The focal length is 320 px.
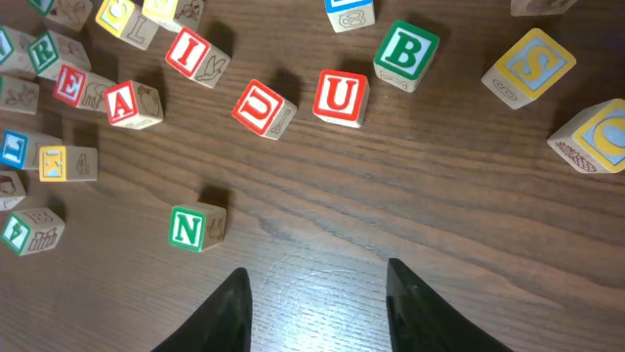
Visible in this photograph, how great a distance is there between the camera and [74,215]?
0.302 meters

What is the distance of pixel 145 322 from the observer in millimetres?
281

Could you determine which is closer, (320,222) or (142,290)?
(320,222)

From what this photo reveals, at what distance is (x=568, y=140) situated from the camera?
173 mm

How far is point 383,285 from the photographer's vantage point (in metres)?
0.226

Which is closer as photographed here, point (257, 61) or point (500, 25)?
point (500, 25)

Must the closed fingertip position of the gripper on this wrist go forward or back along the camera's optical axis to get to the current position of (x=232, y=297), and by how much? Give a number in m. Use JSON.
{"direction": "back", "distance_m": 0.019}

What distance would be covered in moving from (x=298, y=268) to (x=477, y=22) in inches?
8.38

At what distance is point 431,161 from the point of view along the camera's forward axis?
21.7cm

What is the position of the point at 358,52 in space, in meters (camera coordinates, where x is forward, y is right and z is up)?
(0.230, 0.036, 0.089)

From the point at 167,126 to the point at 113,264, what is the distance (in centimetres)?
13.8

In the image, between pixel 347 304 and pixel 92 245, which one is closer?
pixel 347 304

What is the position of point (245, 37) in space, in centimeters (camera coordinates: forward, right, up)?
(25.3, -5.1, 11.0)

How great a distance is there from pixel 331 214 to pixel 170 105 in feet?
0.548

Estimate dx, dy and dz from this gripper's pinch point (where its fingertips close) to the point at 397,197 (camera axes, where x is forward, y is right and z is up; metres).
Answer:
(0.128, 0.063, 0.019)

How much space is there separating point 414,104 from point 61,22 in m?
0.314

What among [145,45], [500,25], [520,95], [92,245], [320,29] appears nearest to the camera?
[520,95]

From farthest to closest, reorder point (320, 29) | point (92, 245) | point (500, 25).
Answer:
point (92, 245), point (320, 29), point (500, 25)

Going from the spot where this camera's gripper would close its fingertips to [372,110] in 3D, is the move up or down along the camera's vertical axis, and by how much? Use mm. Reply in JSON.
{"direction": "up", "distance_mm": 81}

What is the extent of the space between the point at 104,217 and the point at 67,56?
0.146 metres

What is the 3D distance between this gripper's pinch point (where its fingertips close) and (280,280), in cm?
16.1

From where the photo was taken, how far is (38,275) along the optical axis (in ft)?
1.033

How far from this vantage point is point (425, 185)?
0.218 m

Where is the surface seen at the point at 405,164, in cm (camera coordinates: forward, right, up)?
(22.1, 6.7, 0.7)

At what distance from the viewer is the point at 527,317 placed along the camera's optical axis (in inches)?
7.96

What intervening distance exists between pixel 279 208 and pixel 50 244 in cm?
23.6

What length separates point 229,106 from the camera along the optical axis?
0.843ft
